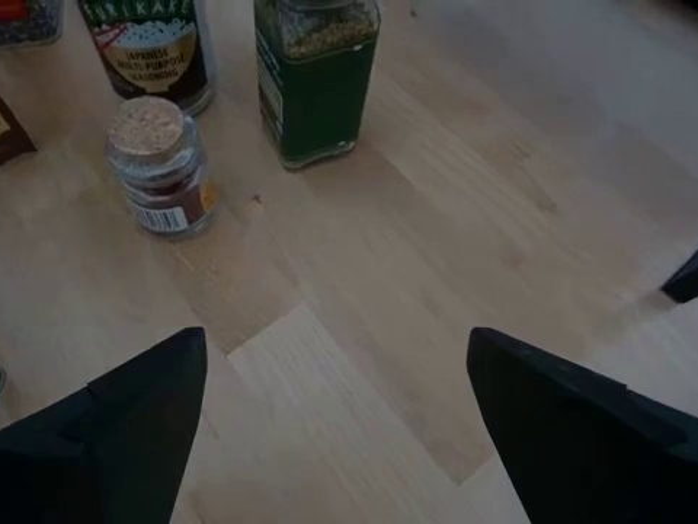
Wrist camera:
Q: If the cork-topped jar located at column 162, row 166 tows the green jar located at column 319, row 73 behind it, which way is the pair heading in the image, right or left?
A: Left
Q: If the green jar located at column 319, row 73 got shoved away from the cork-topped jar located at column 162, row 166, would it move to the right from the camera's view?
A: Yes
